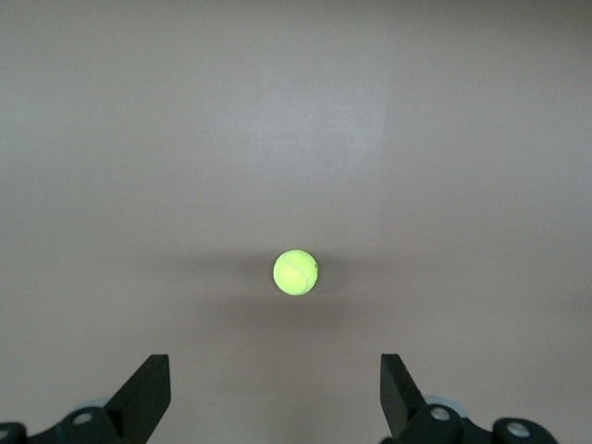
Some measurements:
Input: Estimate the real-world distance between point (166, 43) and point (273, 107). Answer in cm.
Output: 17.8 centimeters
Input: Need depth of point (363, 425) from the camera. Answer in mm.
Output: 601 millimeters
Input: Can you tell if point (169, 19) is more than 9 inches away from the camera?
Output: Yes
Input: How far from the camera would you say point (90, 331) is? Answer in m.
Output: 0.581 meters
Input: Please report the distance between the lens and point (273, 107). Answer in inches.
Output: 20.7 inches
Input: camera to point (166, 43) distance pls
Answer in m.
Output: 0.513 meters
